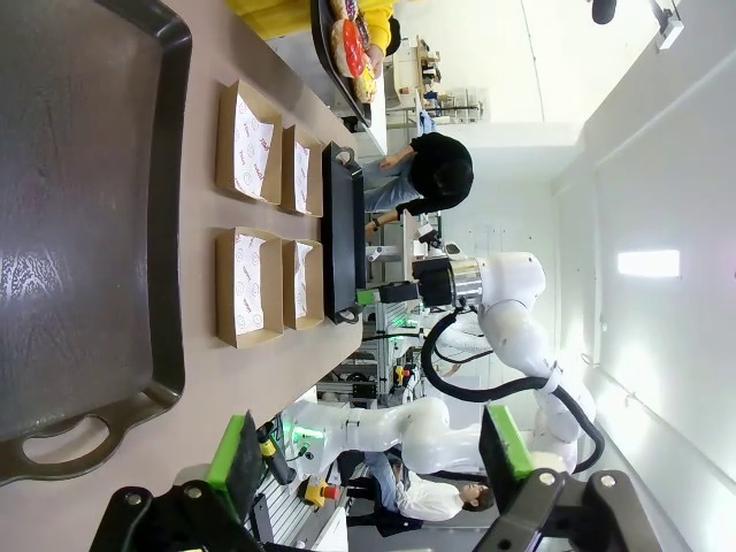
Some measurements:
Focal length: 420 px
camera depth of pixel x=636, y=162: 282.0 cm
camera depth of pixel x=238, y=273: 52.4 cm
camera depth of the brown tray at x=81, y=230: 27.1 cm
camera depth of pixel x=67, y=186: 25.4 cm
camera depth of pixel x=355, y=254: 108.4 cm
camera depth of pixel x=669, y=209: 239.3 cm
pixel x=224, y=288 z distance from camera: 47.1 cm
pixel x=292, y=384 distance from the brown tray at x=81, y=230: 47.8 cm
